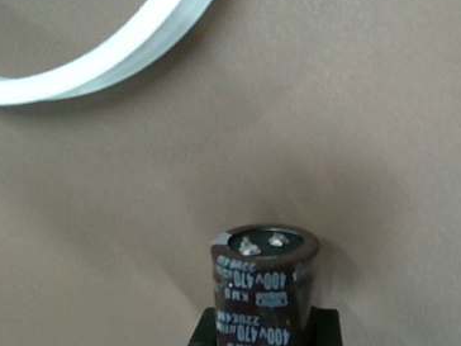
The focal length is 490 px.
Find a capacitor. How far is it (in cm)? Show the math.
Pixel: (264, 270)
Opposite edges: (218, 342), (310, 342)
Size in the image = 310 - 218 = 92 px
Physical size: about 2.5 cm
Distance = focal length * physical size / size in the image = 490 * 2.5 / 92 = 13.3 cm
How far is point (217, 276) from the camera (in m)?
0.13
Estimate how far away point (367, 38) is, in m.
0.15
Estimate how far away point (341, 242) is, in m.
0.16
